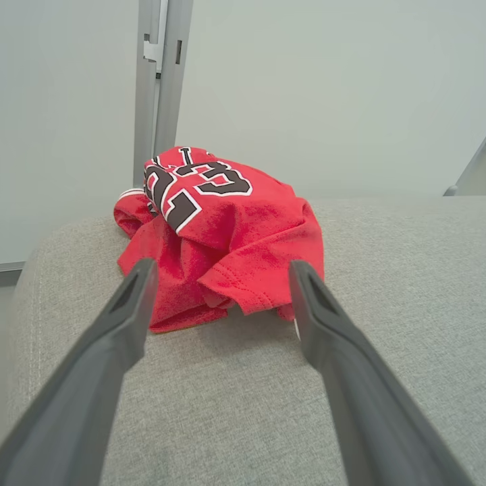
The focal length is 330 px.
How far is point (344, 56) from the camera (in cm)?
63.5
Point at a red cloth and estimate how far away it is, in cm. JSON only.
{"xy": [236, 227], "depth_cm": 21.7}
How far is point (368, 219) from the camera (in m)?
0.429
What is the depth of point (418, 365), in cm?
24.9
